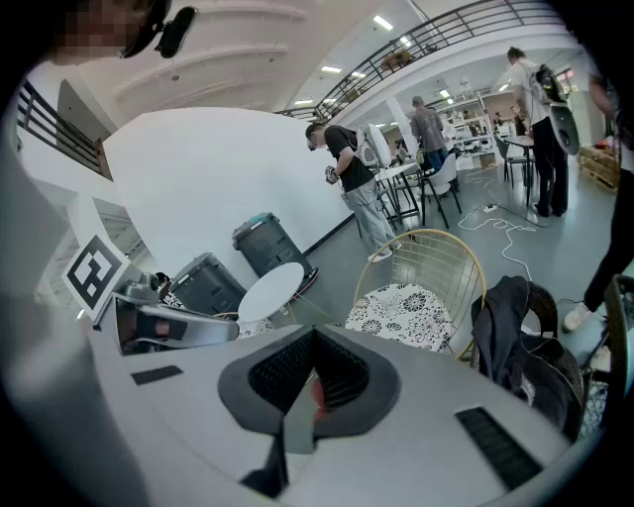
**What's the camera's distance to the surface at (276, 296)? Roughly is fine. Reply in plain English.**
It's roughly 82 cm from the lens.

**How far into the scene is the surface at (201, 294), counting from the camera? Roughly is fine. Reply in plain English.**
The surface at (201, 294) sits about 131 cm away.

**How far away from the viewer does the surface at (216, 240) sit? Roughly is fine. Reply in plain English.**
It's roughly 195 cm from the lens.

